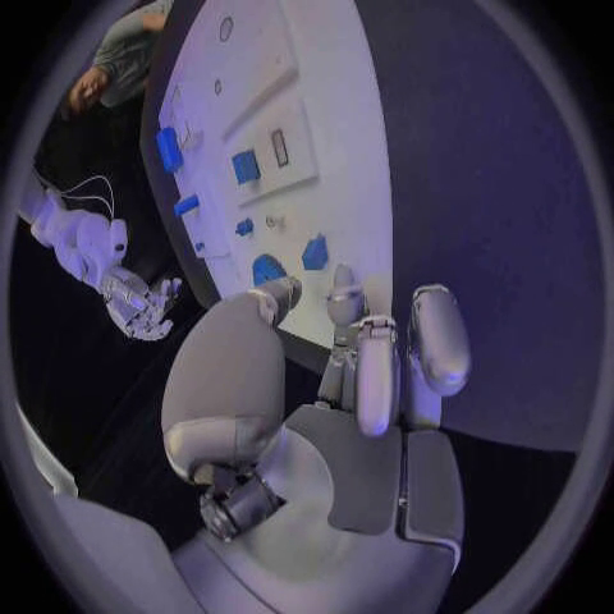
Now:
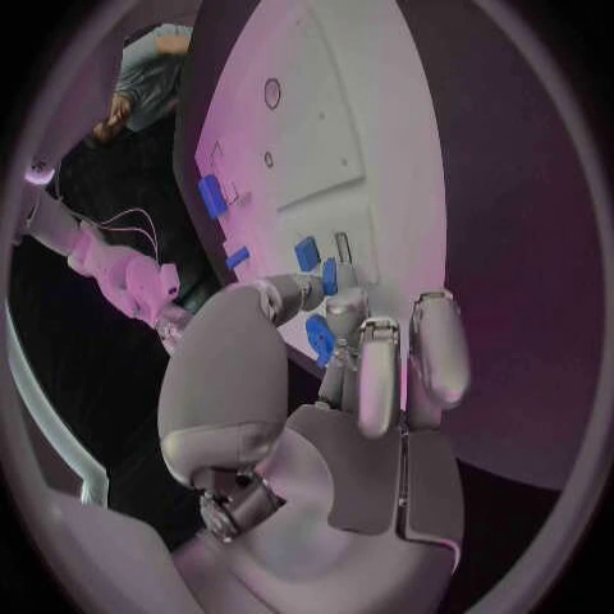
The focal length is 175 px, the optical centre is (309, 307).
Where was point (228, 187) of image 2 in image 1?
[182, 129]
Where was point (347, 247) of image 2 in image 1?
[283, 145]
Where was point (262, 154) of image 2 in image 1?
[213, 84]
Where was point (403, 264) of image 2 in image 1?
[341, 145]
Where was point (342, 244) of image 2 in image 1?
[278, 145]
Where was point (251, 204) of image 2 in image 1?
[202, 144]
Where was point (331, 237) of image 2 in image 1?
[269, 140]
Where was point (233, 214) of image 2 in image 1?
[186, 161]
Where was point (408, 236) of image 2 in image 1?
[343, 112]
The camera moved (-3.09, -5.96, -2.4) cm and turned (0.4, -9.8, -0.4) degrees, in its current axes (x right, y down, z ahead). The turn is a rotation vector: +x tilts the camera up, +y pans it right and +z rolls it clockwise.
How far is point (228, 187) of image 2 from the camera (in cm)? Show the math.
In image 1: (182, 129)
Lens distortion: too large to triangulate
Depth ≈ 19.4 cm
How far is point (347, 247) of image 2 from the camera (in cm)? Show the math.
In image 1: (283, 145)
Lens distortion: too large to triangulate
Depth ≈ 13.7 cm
